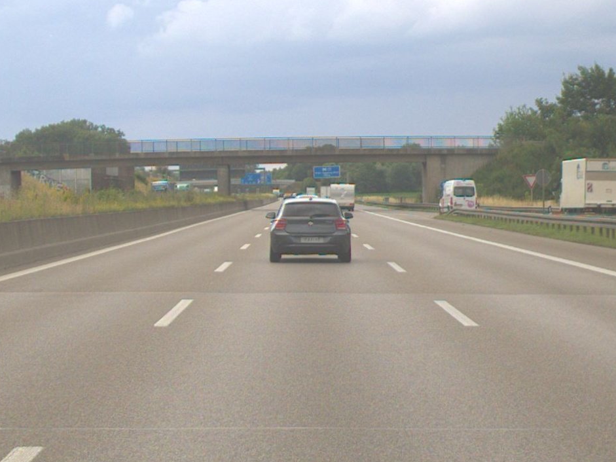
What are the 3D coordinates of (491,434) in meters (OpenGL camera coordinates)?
(1.13, -1.25, -13.85)

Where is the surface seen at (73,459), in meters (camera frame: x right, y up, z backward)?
(-1.31, -1.26, -12.53)

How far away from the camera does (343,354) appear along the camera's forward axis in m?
20.4

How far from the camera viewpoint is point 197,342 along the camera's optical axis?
22.2m

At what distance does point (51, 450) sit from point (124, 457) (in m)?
0.54

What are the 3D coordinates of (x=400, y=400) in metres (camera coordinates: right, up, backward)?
(0.67, -1.21, -16.20)

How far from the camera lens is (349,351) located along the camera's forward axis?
68.9 ft

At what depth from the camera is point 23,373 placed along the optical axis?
18288 millimetres

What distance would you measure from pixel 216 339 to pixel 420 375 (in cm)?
450

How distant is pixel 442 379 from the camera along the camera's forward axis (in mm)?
17908

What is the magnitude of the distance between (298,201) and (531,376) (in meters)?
28.8

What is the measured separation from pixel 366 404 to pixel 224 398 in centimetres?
108

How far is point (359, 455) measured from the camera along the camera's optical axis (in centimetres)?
1279

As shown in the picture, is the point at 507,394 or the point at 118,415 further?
the point at 507,394

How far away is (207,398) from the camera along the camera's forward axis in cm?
1613

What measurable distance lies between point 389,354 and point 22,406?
5632mm

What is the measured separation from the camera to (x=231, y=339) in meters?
22.5

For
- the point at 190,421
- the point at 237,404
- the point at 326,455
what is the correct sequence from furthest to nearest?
the point at 237,404
the point at 190,421
the point at 326,455

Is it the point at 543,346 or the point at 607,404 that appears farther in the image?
the point at 543,346

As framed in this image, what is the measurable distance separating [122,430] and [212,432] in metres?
0.56

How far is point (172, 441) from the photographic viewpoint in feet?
44.6

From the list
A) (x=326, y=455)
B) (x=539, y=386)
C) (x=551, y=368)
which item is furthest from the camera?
(x=551, y=368)

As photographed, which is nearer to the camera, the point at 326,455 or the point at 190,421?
the point at 326,455
